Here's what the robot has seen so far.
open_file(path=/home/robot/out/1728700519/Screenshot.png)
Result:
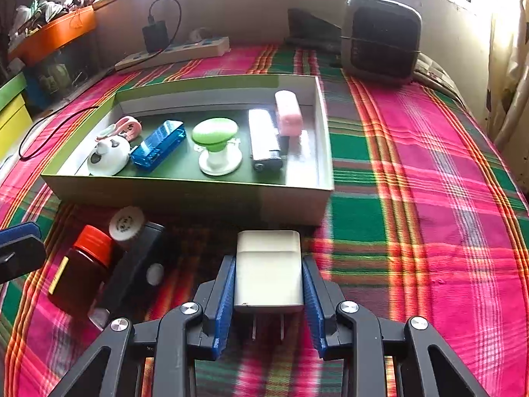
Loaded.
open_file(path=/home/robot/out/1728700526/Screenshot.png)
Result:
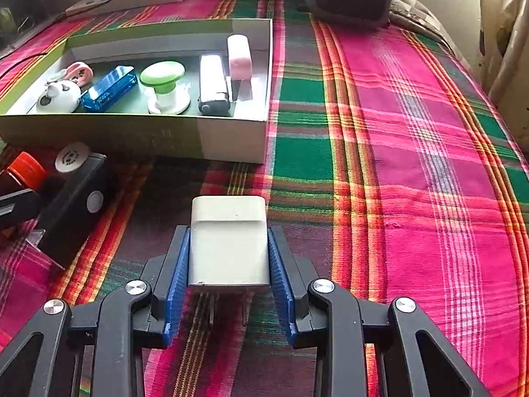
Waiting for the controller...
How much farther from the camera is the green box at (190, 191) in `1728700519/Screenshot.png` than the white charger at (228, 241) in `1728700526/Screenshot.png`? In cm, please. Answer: 2.1
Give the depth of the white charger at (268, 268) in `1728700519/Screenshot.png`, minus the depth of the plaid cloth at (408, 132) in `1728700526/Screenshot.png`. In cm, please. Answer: -7.1
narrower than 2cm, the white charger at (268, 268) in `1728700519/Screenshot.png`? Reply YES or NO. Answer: NO
